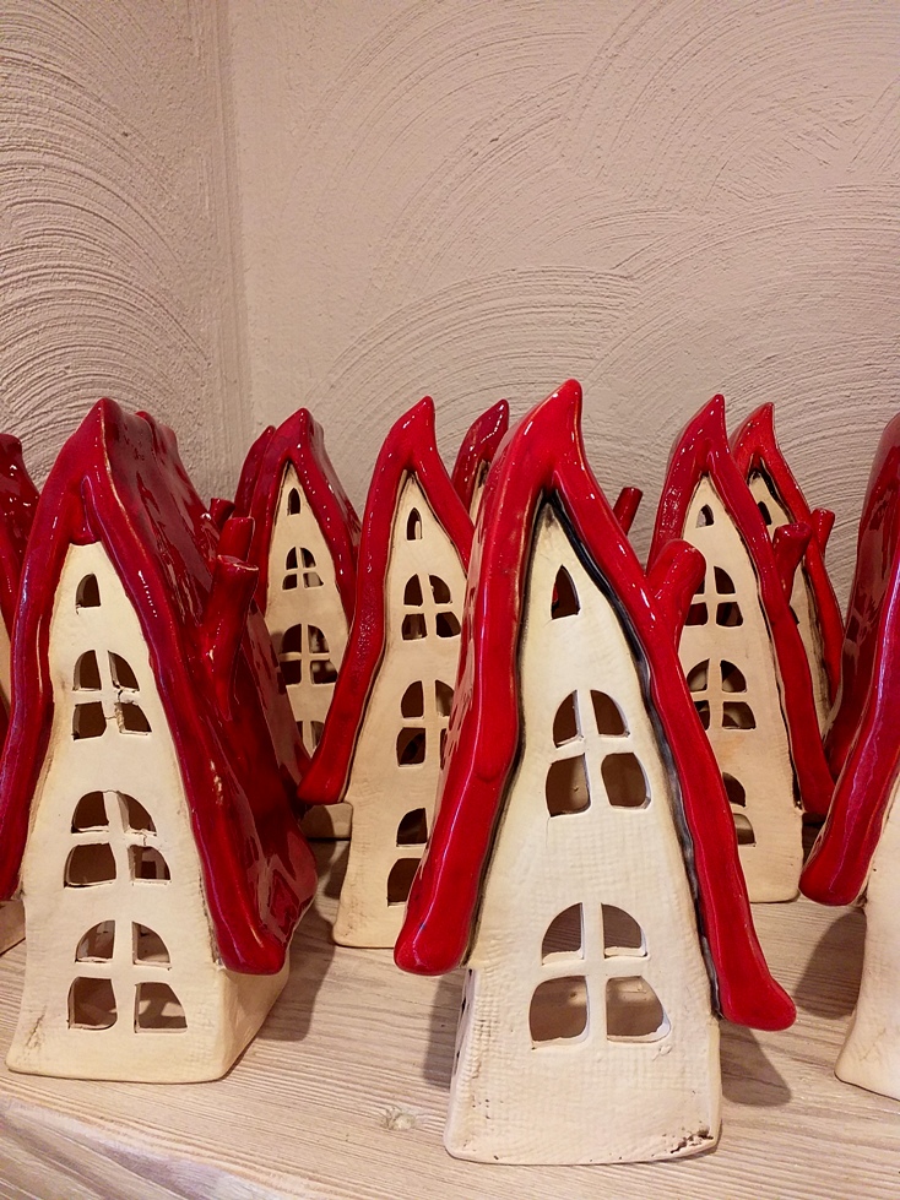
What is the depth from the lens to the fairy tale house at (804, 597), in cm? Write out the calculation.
Edges: (748, 416), (837, 696)
Actual size across the line of sight ≈ 19.7 cm
Size in the image = √((837 − 748)² + (696 − 416)²) = 294 px
Focal length ≈ 900 px
Depth = focal length × actual size / size in the image = 900 × 19.7 / 294 = 60.3 cm
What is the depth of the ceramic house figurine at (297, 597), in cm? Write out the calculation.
Edges: (262, 433), (349, 835)
Actual size across the line of sight ≈ 26.5 cm
Size in the image = √((349 − 262)² + (835 − 433)²) = 411 px
Depth = focal length × actual size / size in the image = 900 × 26.5 / 411 = 58.0 cm
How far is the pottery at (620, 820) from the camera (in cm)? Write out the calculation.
Edges: (532, 411), (693, 1156)
Actual size across the line of sight ≈ 27.1 cm
Size in the image = √((693 − 532)² + (1156 − 411)²) = 762 px
Depth = focal length × actual size / size in the image = 900 × 27.1 / 762 = 32.0 cm
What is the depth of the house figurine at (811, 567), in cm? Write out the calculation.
Edges: (736, 429), (830, 722)
Actual size across the line of sight ≈ 20.7 cm
Size in the image = √((830 − 736)² + (722 − 429)²) = 308 px
Depth = focal length × actual size / size in the image = 900 × 20.7 / 308 = 60.5 cm
